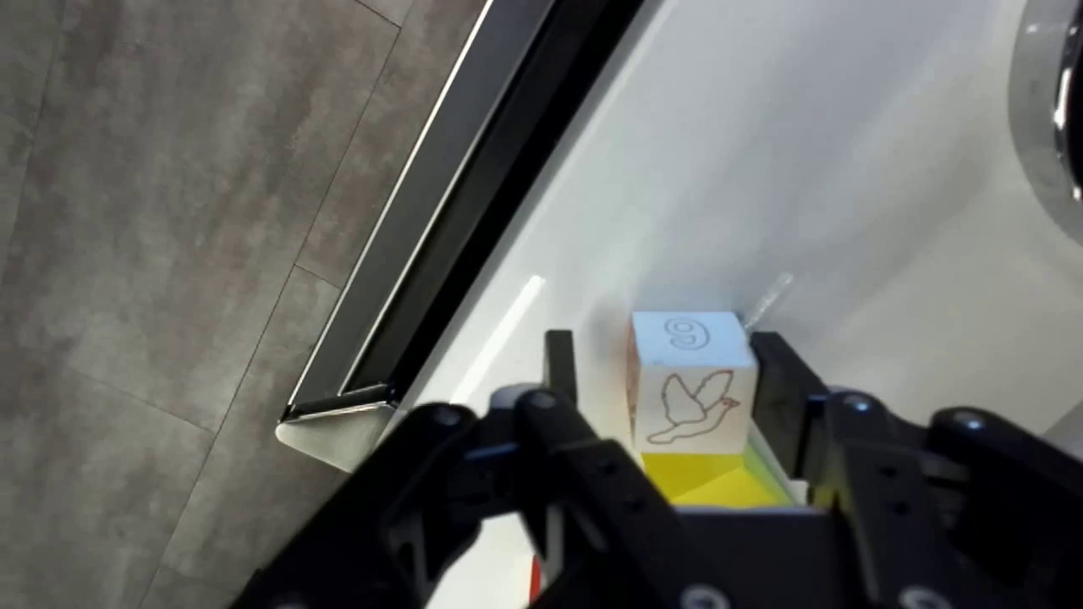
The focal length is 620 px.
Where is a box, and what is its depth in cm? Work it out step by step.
Location: (694, 369)
Opposite edges: (692, 312), (692, 452)
Size in pixels = 452 - 312 = 140 px
Actual size: about 3.9 cm
Distance = focal length * actual size / size in pixels = 620 * 3.9 / 140 = 17.3 cm
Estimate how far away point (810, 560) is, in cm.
8.6
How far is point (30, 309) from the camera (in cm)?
119.6
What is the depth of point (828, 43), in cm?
15.0
